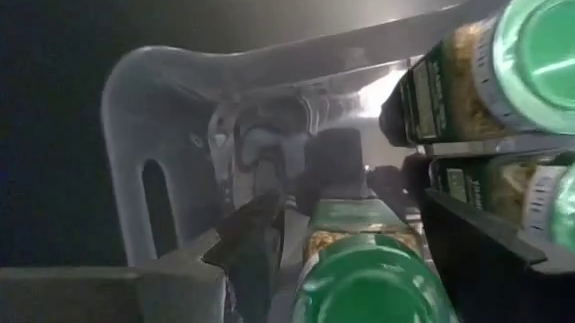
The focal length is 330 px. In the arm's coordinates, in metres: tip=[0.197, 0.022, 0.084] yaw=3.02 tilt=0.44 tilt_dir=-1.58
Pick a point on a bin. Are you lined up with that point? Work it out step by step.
Bin: pixel (410, 41)
Spot straight below the gripper: (349, 187)
Error right in the image ≈ 0.037 m
Error up in the image ≈ 0.089 m
Image right, in the arm's axes = (cos(yaw), sin(yaw)) = (cos(3.02), sin(3.02)) = (-0.993, 0.121)
Image up, in the arm's axes = (-sin(yaw), cos(yaw)) = (-0.121, -0.993)
Move = error right × image right + error up × image up = 0.037 × (-0.993, 0.121) + 0.089 × (-0.121, -0.993) = (-0.048, -0.084) m
Goal = tip + move = (0.197, 0.022) + (-0.048, -0.084) = (0.149, -0.062) m
Length of the move = √((-0.048)² + (-0.084)²) = 0.097 m
Lined up (within 0.02 m)? 0.097 ≥ 0.02, so no
